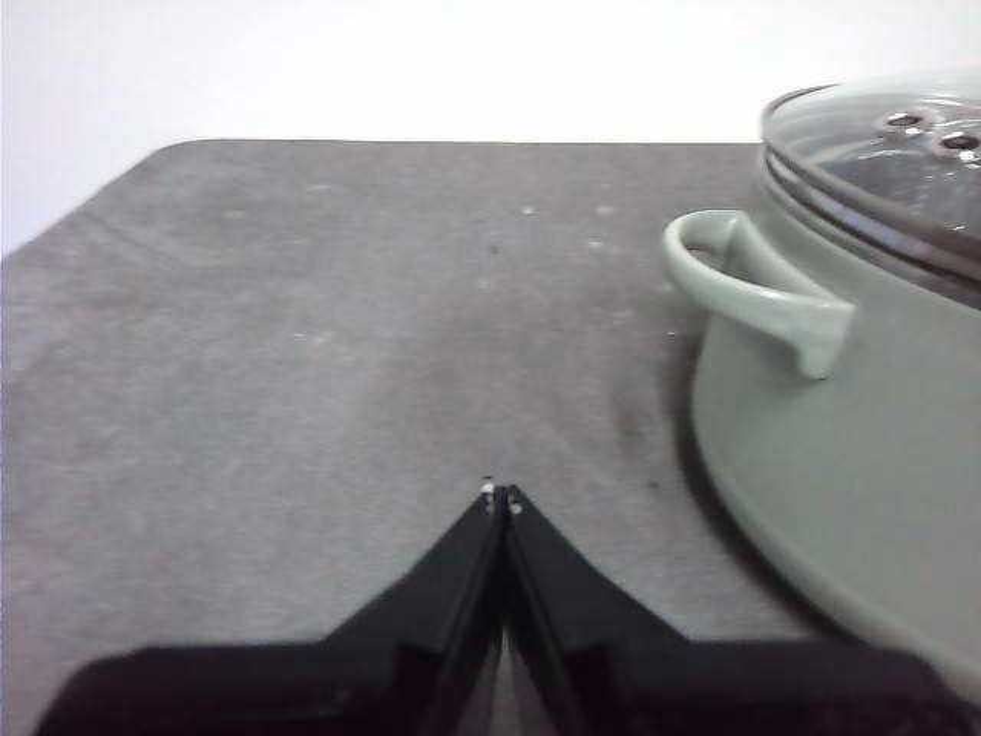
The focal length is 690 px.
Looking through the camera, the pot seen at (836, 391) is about 20 centimetres away.
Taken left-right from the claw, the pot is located 10 centimetres right.
